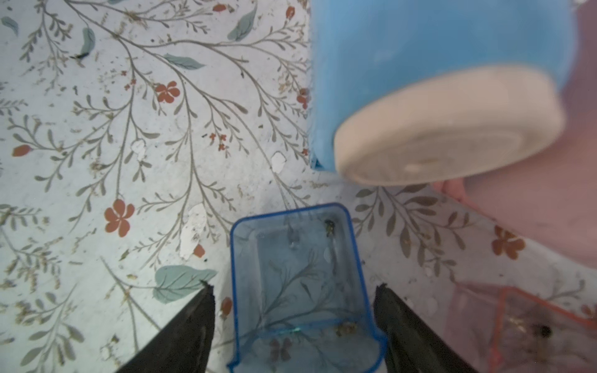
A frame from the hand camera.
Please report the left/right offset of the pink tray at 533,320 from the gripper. 11.2 centimetres right, approximately.
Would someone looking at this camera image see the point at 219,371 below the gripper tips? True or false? True.
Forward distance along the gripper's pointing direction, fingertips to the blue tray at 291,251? 2.0 centimetres forward.
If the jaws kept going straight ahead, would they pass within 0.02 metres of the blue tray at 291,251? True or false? true
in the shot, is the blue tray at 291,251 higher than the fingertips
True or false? True.
